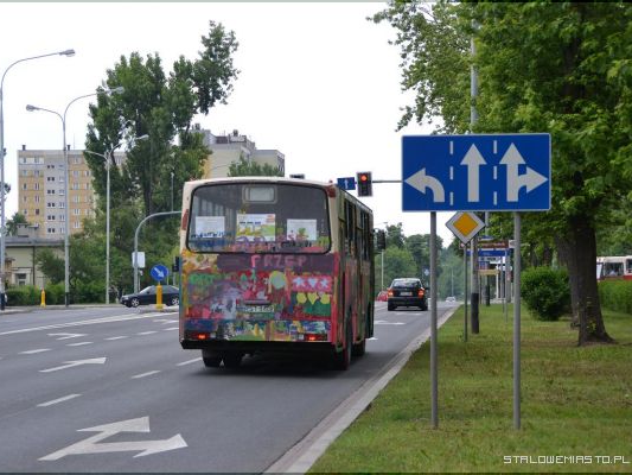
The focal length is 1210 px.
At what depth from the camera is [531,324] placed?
3651 centimetres

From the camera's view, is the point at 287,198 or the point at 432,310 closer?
the point at 432,310

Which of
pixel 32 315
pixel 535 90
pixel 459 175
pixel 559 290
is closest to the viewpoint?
pixel 459 175

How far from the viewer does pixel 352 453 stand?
31.8 feet

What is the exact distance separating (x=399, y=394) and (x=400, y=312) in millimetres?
39923

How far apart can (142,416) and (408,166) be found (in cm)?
415

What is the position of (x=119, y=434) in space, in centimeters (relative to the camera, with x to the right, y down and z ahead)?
(-187, 186, 1154)

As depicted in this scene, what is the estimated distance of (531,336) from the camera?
28.7 metres

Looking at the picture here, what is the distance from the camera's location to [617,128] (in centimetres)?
1589

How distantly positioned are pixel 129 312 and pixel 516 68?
102 ft

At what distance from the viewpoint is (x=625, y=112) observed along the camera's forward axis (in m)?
13.6

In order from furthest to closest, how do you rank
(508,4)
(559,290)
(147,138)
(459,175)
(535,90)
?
(147,138)
(559,290)
(535,90)
(508,4)
(459,175)

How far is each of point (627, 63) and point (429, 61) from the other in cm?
2983

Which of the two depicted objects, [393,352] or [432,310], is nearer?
[432,310]

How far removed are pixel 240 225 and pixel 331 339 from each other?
2.27m

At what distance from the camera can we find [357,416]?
12450 mm

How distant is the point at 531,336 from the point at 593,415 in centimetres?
1693

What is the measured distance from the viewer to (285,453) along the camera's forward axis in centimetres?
1035

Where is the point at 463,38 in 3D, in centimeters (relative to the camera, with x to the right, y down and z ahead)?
(501, -677, 4140)

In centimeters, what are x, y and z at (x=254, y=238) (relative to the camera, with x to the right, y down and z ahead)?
(-94, 1, 1859)

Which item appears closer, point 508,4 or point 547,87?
point 508,4

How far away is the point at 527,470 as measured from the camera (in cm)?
861

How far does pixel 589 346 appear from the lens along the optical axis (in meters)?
24.0
